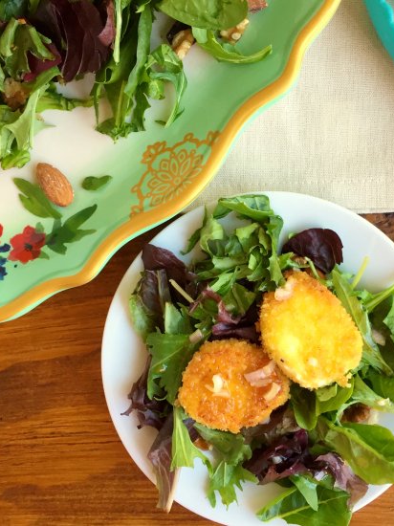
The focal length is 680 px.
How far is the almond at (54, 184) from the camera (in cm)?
36.1
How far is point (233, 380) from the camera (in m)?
0.347
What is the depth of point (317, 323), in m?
0.342
